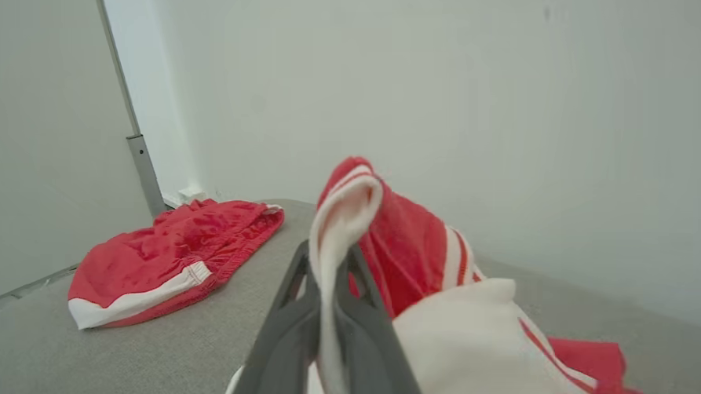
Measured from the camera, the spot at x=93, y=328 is 0.340 m away.
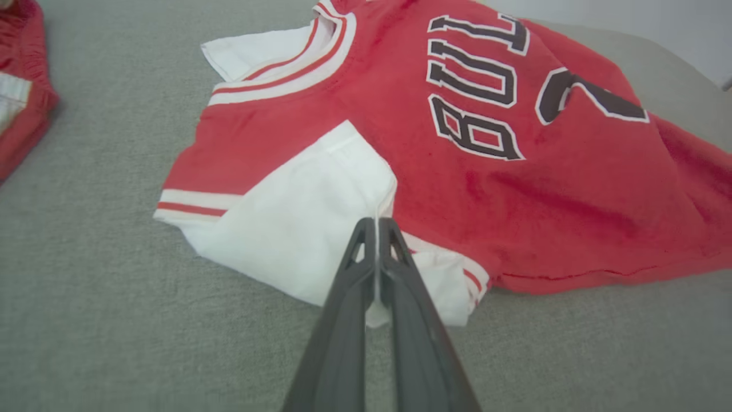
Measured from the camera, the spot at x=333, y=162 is 0.143 m away.
